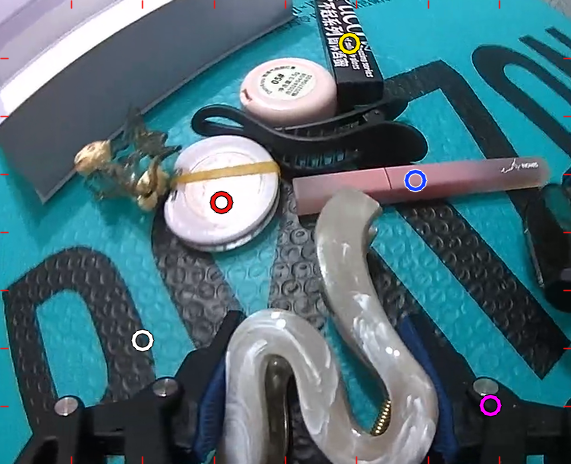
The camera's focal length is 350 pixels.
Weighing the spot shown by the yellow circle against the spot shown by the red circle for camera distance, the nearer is the spot shown by the red circle.
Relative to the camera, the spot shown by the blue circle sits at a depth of 6 inches.
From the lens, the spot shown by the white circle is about 5 inches away.
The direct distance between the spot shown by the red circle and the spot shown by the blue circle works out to 3 inches.
